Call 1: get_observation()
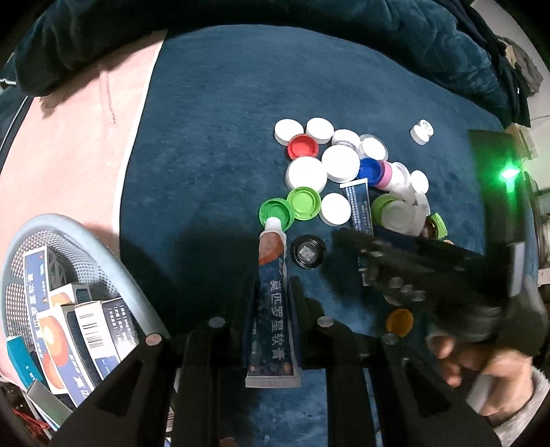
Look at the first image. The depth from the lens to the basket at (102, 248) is 3.8 inches.
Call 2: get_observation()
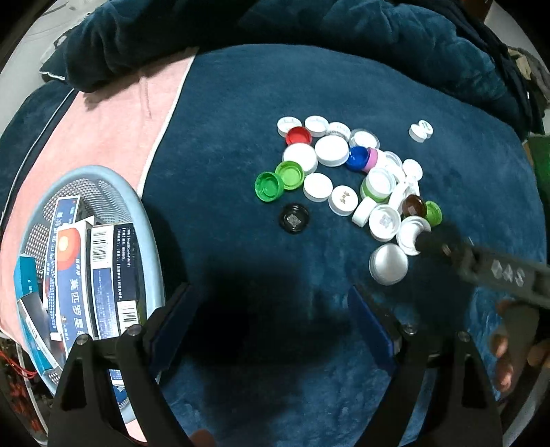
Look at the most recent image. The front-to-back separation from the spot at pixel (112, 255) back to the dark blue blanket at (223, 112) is 5.5 inches.
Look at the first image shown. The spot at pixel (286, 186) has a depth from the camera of 7.9 inches.
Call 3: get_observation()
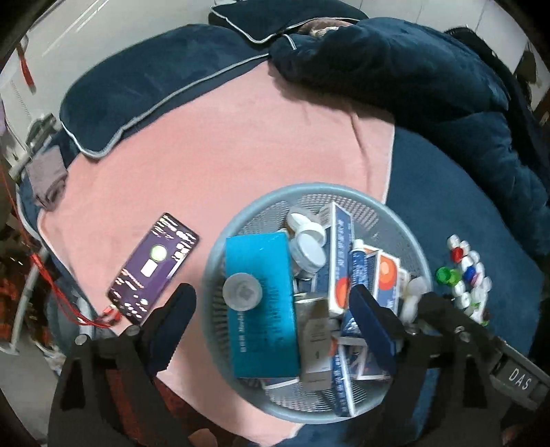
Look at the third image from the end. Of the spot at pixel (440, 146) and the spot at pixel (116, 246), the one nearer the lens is the spot at pixel (116, 246).
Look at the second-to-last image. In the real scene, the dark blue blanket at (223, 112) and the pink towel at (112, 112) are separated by 10.1 inches, point to point.
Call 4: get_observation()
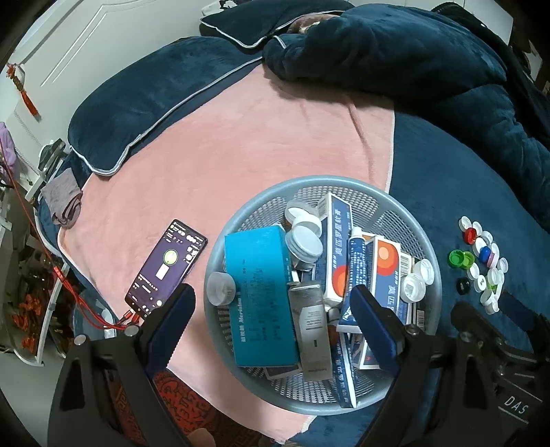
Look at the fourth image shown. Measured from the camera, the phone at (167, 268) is 10.6 inches away.
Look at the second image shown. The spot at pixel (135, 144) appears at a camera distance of 9.6 inches.
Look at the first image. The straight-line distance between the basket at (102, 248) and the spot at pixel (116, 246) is 3.3 inches.
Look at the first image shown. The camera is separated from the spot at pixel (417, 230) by 6.8 inches.
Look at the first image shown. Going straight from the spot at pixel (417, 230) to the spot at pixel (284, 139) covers 6.4 inches.
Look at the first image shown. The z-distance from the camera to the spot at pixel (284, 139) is 8.0 inches.
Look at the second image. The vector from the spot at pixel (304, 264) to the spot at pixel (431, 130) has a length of 11.7 inches.
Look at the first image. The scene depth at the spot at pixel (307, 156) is 7.6 inches.
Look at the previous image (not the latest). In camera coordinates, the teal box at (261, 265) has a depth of 6.8 inches.
